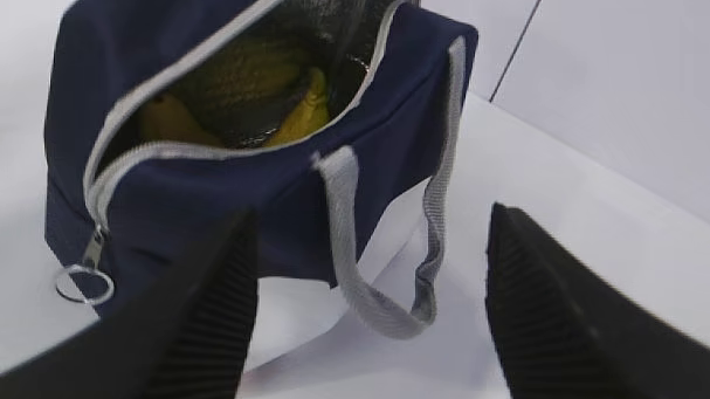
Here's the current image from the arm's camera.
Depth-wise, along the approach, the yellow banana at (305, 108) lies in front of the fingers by 310 mm.
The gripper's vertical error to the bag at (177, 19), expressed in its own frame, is 7 mm up.
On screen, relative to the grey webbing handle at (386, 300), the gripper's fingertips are higher.
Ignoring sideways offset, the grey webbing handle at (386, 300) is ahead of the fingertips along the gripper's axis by 107 mm.
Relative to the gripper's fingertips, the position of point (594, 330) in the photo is lower.
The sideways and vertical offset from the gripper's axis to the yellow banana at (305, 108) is 45 mm left and 97 mm down.
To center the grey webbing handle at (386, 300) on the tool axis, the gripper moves 9 mm right and 109 mm down.
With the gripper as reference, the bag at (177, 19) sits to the left.
